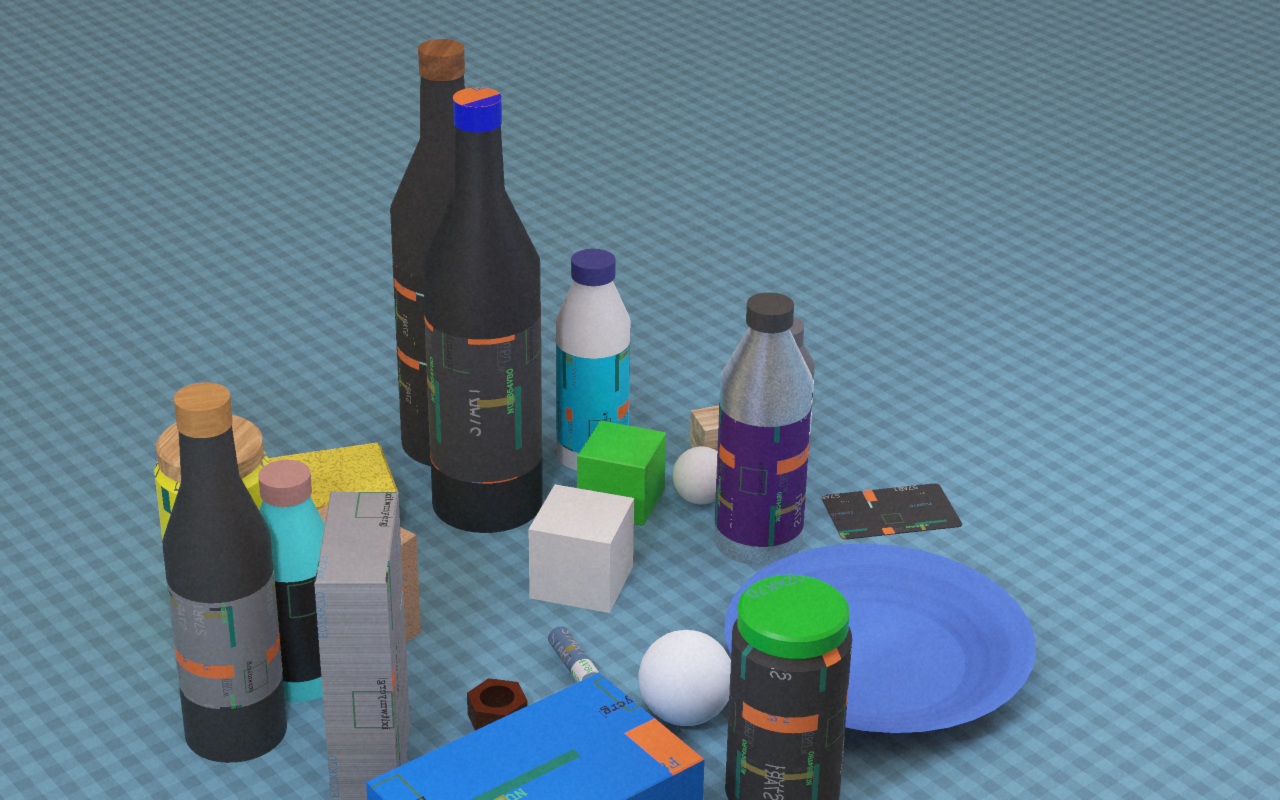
> Would the spot at pixel 818,636 be more than 6 ft from the camera in this shot?
No
> distance camera the spot at pixel 183,551
I need it in feet. Roughly is fine.
4 ft.
> As seen in the photo, which lies farther from the camera: the bottle @ 590,354 or the ball @ 685,678?
The bottle lies farther out.
> Depth-wise, the spot at pixel 593,185 or the plate @ 917,635: which comes first?
Looks like the plate @ 917,635.
> Depth reading at the spot at pixel 190,51 (feet)? Roughly is fine.
The spot at pixel 190,51 sits about 7 ft away.
> camera to the spot at pixel 755,660 distance pls
I need it in feet. Roughly is fine.
It's about 4 ft away.
> In this picture, how far from the camera is the spot at pixel 973,621 (feet)? Roughly is fine.
Looks like 5 ft.
